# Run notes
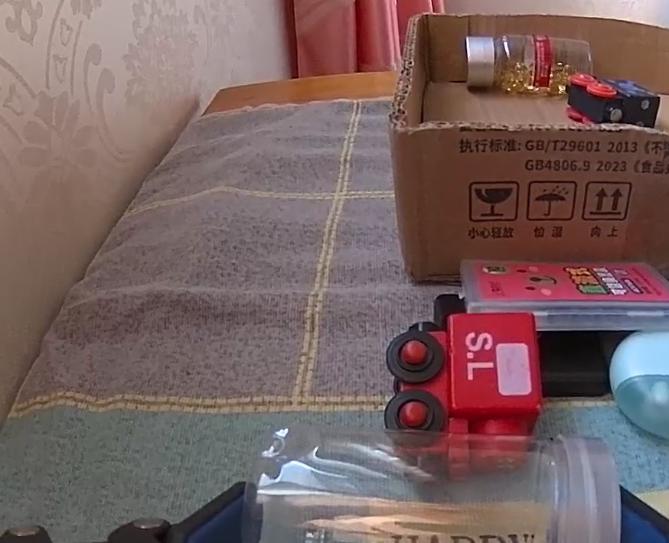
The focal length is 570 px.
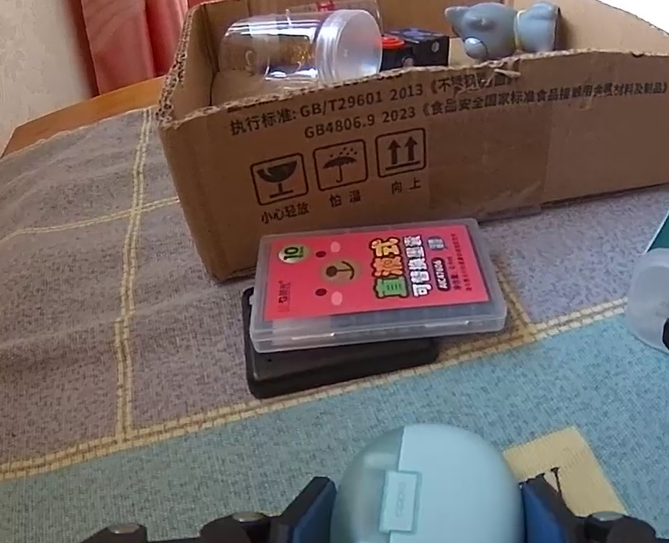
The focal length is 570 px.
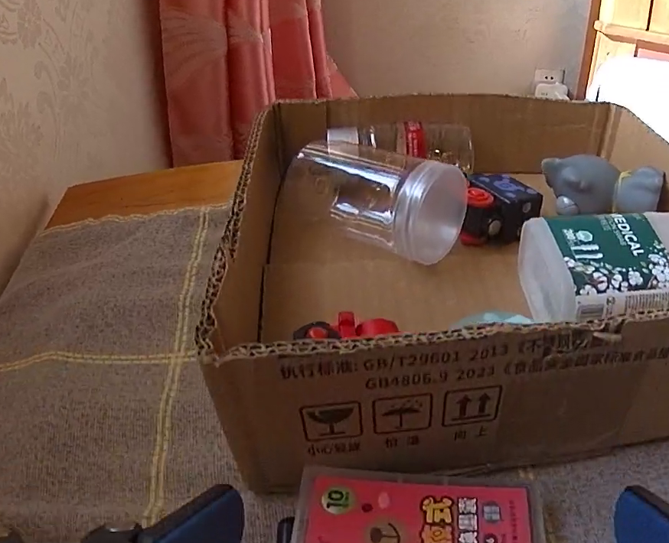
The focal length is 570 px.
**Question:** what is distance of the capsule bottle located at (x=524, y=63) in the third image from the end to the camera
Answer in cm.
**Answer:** 38.0

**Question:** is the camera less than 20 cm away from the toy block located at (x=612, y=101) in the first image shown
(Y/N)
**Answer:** N

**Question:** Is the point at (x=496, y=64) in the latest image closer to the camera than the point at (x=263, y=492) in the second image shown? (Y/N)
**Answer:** N

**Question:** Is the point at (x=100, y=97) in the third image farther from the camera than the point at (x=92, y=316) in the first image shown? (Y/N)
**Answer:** Y

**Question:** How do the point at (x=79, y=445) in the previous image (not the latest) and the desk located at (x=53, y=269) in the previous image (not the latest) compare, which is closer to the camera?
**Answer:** point at (x=79, y=445) in the previous image (not the latest)

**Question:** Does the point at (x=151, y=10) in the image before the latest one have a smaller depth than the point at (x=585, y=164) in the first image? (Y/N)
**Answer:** N

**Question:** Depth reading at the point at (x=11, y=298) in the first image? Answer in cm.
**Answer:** 25.5

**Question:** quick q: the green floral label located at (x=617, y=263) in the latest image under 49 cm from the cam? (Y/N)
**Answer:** Y

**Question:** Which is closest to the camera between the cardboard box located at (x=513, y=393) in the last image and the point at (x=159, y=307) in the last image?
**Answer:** cardboard box located at (x=513, y=393) in the last image

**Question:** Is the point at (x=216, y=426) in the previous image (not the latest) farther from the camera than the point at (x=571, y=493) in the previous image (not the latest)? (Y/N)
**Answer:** Y

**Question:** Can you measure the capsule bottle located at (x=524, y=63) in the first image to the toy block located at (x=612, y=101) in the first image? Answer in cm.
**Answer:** 8.1

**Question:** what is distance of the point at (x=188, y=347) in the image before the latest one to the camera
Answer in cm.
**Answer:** 22.0

